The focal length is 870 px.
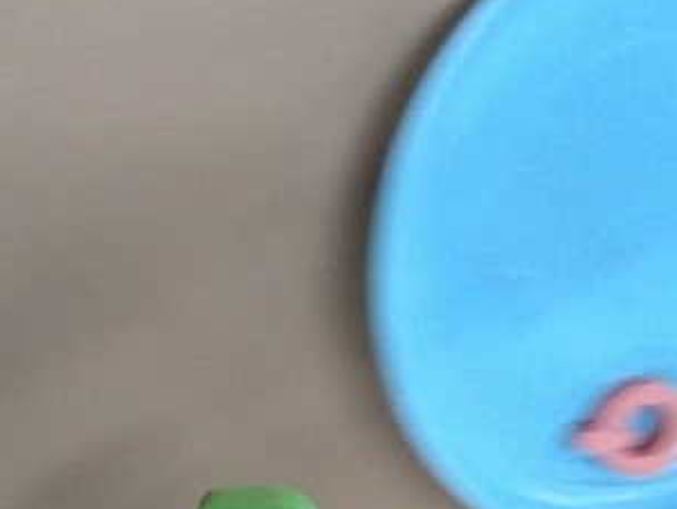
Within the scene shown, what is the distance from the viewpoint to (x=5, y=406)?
9.25 inches

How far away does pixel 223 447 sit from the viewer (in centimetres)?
25.3

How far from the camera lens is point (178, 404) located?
0.809 feet

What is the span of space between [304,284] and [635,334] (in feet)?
0.35

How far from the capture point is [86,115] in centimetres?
22.1

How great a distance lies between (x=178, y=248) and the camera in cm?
23.5

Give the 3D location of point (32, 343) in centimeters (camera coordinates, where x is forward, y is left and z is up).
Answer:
(23.3, 8.3, -2.4)

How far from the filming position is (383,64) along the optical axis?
0.774 ft

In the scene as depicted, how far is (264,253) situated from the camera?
0.791ft

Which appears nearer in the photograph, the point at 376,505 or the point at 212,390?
the point at 212,390

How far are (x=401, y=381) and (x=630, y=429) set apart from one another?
9.0 centimetres

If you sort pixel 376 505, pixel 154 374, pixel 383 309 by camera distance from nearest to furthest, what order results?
1. pixel 383 309
2. pixel 154 374
3. pixel 376 505

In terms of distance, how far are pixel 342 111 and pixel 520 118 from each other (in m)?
0.05

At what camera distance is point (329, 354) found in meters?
0.25

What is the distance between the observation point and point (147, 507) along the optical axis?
0.25 metres

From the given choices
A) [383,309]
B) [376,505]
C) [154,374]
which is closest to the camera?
[383,309]

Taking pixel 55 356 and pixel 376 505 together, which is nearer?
pixel 55 356

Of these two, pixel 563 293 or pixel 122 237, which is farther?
pixel 563 293

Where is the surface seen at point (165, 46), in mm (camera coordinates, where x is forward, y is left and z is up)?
(222, 44, 53)

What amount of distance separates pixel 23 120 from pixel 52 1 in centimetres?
3.0

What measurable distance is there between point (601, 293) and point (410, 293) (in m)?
0.07

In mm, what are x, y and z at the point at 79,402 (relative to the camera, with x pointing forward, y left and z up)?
(240, 72, -41)
